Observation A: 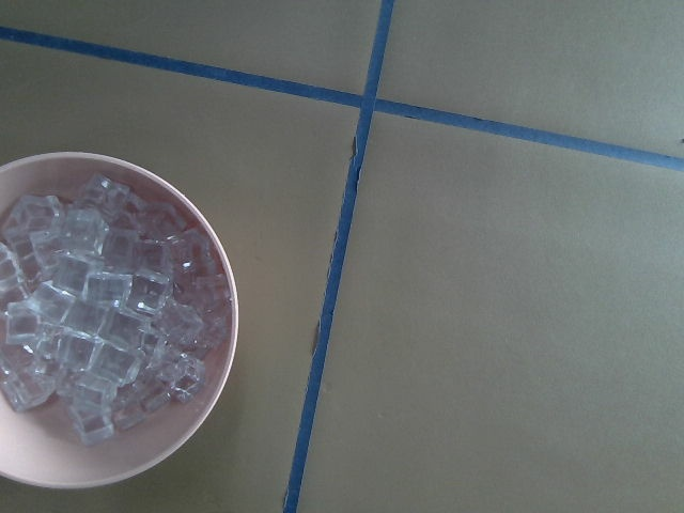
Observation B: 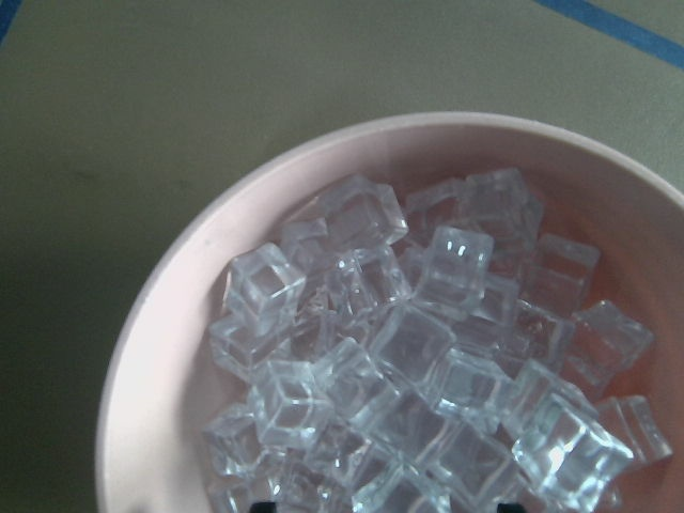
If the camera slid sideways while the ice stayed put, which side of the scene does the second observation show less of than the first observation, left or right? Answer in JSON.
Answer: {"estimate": "right"}
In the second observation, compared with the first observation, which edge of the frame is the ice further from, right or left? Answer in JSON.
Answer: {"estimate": "left"}
